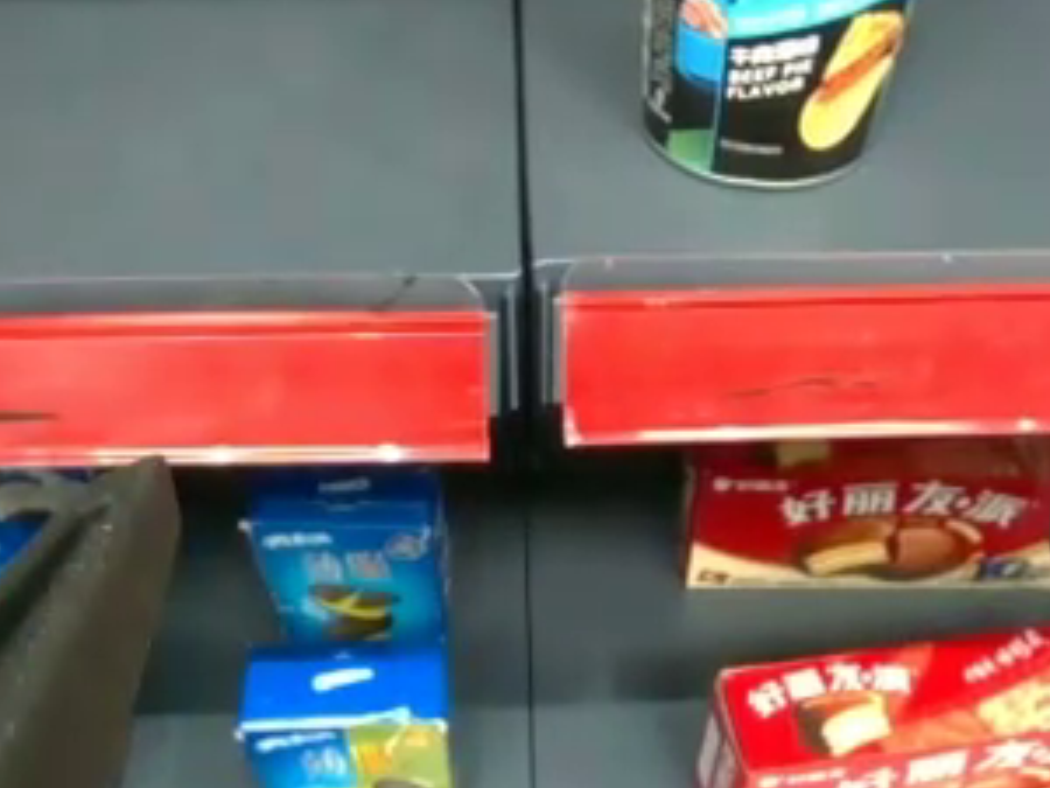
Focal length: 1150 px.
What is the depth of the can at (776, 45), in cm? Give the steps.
True span ~ 6.5 cm
Edge pixels: (645, 45), (901, 45)
Apparent span = 901 - 645 = 256 px
Depth = focal length * true span / apparent span = 1150 * 6.5 / 256 = 29.2 cm
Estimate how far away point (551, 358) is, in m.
0.302
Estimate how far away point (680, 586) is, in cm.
76.2
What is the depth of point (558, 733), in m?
0.701
